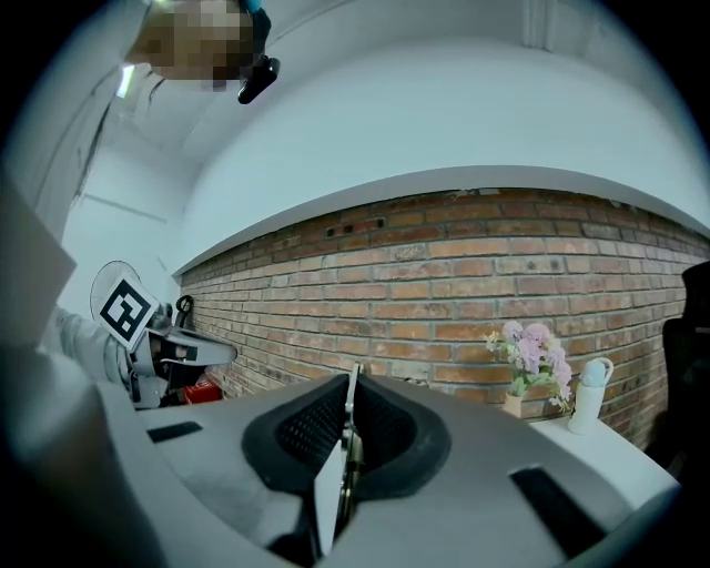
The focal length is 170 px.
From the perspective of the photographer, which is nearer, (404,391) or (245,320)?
(404,391)

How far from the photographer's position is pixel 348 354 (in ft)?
1.695

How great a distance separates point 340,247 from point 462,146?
480 mm

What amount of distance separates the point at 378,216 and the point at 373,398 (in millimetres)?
551

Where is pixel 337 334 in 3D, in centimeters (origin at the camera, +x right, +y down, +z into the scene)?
(-5.7, 15.3, 54.4)

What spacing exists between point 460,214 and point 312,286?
555 millimetres

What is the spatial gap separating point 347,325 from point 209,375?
1.278m

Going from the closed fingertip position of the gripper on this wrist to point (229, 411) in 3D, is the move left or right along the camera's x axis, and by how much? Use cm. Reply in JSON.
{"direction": "left", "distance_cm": 4.7}

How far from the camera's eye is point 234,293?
856 millimetres

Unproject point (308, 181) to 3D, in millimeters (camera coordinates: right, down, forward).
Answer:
(-157, -367, 502)

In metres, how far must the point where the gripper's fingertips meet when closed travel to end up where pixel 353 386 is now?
0.014

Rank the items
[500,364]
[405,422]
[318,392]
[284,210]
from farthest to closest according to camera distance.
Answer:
[284,210], [500,364], [318,392], [405,422]

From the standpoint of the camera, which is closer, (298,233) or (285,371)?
(285,371)

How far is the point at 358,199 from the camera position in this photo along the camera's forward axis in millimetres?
487

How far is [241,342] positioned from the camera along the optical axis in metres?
0.773

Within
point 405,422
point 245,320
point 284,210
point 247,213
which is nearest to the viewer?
point 405,422

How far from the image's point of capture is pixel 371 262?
0.527 metres

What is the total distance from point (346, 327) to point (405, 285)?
228 mm

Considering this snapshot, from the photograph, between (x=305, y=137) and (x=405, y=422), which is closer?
(x=405, y=422)

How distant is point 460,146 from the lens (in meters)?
0.305

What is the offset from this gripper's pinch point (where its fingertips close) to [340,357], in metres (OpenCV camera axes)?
(-0.042, 0.175, 0.419)

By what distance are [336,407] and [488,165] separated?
532mm

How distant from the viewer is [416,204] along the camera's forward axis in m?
0.486

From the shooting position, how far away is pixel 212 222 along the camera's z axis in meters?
0.881

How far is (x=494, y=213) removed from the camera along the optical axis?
1.253 feet

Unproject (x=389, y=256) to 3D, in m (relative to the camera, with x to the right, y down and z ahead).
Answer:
(0.109, -0.099, 0.504)

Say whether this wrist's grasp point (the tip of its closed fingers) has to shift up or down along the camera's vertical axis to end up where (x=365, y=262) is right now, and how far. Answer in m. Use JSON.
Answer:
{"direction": "up", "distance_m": 0.139}
